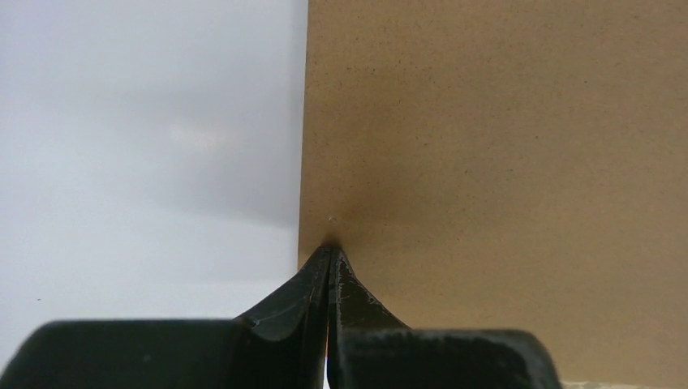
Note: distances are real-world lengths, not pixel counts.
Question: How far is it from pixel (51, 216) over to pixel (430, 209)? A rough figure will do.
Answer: ~171 millimeters

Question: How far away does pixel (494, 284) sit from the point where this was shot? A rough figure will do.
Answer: ~159 millimeters

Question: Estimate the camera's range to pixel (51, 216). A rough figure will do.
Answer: ~158 millimeters

